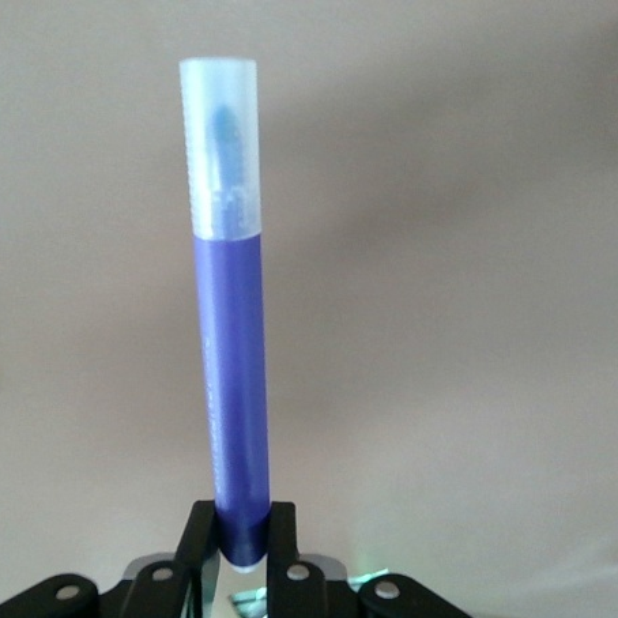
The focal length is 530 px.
The maximum extent of the purple pen is roughly 128 mm.
The purple pen is roughly 15 mm across.
The camera sees the purple pen at a depth of 129 mm.
